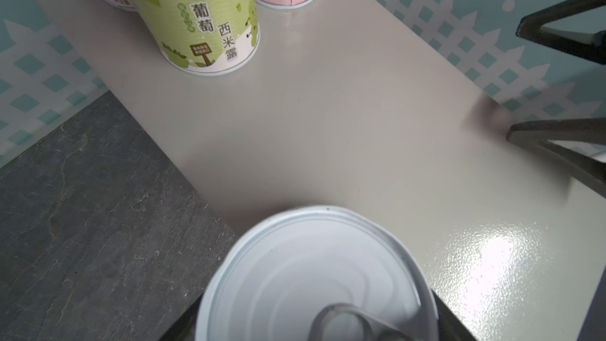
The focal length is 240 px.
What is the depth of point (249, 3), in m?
0.15
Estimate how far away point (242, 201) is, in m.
0.15
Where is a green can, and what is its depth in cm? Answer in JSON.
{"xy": [200, 23], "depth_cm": 13.5}
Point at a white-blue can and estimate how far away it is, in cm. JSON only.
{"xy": [315, 292], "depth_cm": 7.5}
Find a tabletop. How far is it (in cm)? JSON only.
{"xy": [370, 131], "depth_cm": 17.3}
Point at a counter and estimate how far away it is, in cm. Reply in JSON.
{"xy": [340, 115], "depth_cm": 17.4}
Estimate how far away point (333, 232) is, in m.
0.08
